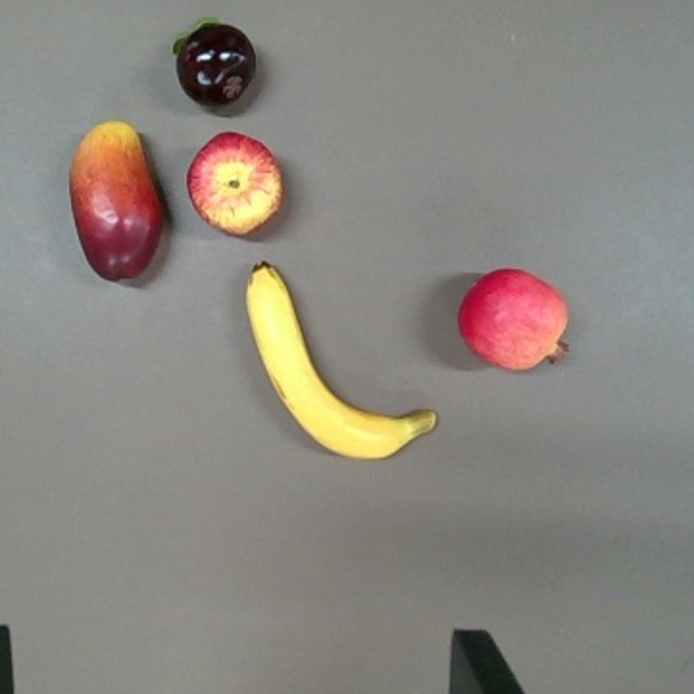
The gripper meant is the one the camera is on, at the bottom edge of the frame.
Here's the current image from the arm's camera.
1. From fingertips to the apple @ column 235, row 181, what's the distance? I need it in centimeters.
44.1 centimeters
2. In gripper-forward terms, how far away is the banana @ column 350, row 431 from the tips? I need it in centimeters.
42.7 centimeters
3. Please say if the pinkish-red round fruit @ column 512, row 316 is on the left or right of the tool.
right
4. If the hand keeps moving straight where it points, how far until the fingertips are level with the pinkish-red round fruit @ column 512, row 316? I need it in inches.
15.2 inches
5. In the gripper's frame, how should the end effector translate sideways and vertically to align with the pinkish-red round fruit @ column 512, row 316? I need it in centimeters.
right: 18.1 centimeters and up: 8.0 centimeters
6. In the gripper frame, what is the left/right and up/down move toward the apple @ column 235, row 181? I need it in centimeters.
left: 2.1 centimeters and up: 17.9 centimeters
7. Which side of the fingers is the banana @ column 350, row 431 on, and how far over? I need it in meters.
right: 0.068 meters
